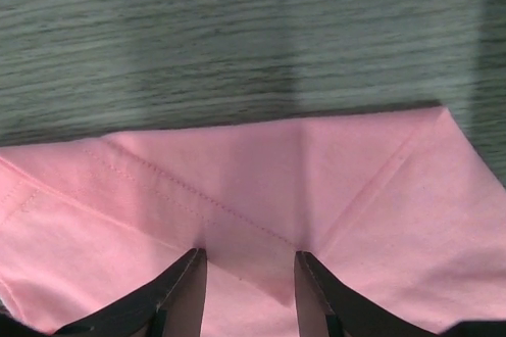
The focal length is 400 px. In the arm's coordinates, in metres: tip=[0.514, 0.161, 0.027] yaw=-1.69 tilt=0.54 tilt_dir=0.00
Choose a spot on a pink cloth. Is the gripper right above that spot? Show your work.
Pink cloth: pixel (66, 226)
Going straight down, the gripper lands at: (249, 253)
Error right in the picture ≈ -0.070 m
Error up in the picture ≈ 0.011 m
Picture right, in the arm's axes = (cos(yaw), sin(yaw)) = (cos(-1.69), sin(-1.69)) = (-0.119, -0.993)
Picture up, in the arm's axes = (-sin(yaw), cos(yaw)) = (0.993, -0.119)
Move = error right * picture right + error up * picture up = -0.070 * (-0.119, -0.993) + 0.011 * (0.993, -0.119) = (0.019, 0.068) m
Target = tip + move = (0.514, 0.161) + (0.019, 0.068) = (0.533, 0.229) m
Distance to move = sqrt(0.019^2 + 0.068^2) = 0.071 m
Lined up (within 0.02 m)? 0.071 >= 0.02, so no
